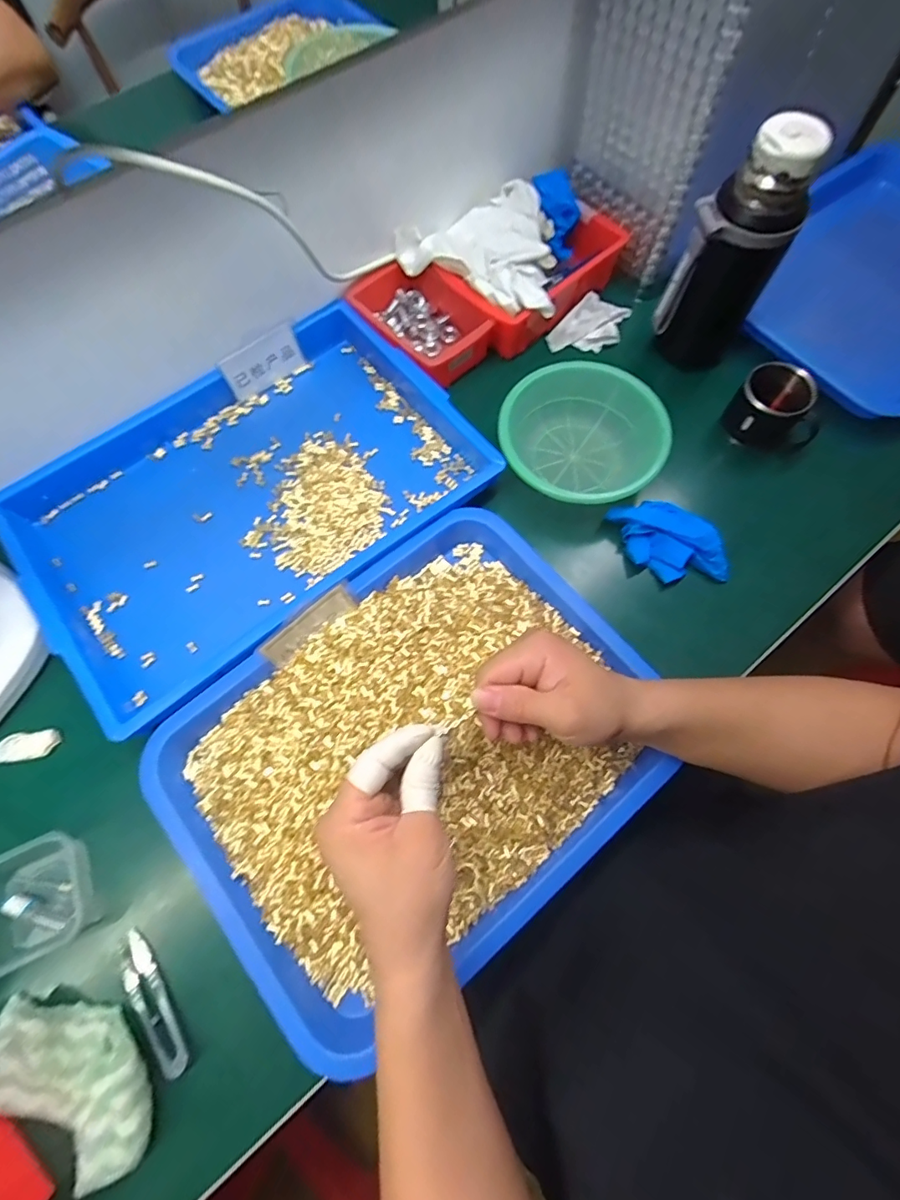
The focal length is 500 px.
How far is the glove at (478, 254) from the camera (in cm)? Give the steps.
Opposite edges: (395, 256), (555, 257)
Physical span: about 18.2 cm
Span in the image = sqrt((555 - 395)^2 + (257 - 256)^2) = 160 px
Distance from the camera = focal length * physical span / span in the image = 500 * 18.2 / 160 = 56.9 cm
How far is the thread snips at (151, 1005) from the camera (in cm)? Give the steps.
Opposite edges: (126, 935), (181, 1075)
Physical span: about 11.4 cm
Span in the image = sqrt((181 - 126)^2 + (1075 - 935)^2) = 150 px
Distance from the camera = focal length * physical span / span in the image = 500 * 11.4 / 150 = 38.0 cm
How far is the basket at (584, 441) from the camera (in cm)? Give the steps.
Opposite edges: (497, 432), (672, 432)
Physical span: about 18.1 cm
Span in the image = 672 - 497 = 175 px
Distance from the camera = focal length * physical span / span in the image = 500 * 18.1 / 175 = 51.7 cm
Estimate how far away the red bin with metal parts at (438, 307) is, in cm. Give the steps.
Opposite edges: (376, 271), (477, 366)
Physical span: about 15.7 cm
Span in the image = sqrt((477 - 376)^2 + (366 - 271)^2) = 139 px
Distance from the camera = focal length * physical span / span in the image = 500 * 15.7 / 139 = 56.5 cm
